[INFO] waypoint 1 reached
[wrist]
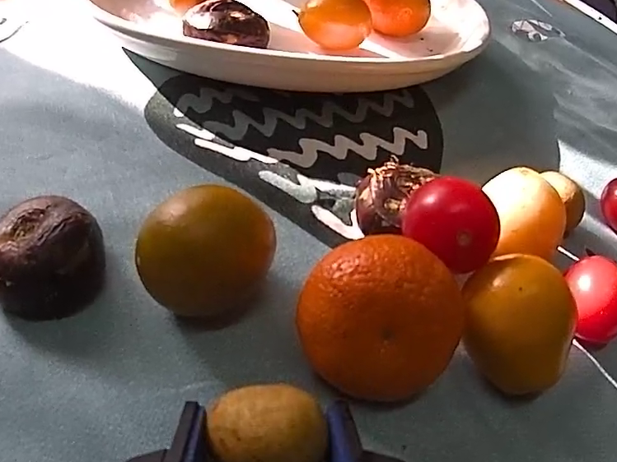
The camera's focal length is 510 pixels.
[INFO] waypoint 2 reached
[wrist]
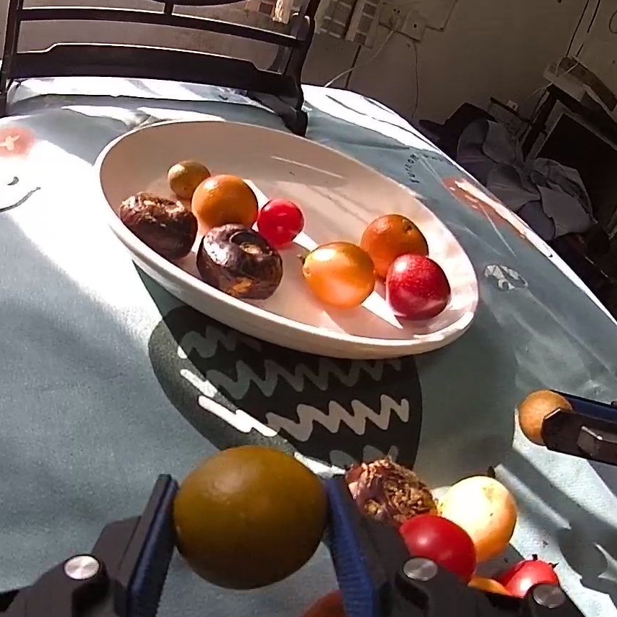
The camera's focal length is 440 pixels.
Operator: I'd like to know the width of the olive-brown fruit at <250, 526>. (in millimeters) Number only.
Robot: 38
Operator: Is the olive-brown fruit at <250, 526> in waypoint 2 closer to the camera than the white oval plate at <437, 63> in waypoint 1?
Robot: yes
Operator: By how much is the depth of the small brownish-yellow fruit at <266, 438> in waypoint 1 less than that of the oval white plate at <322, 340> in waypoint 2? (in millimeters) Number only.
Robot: 76
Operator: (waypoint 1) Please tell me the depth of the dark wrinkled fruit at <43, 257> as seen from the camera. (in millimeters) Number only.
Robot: 140
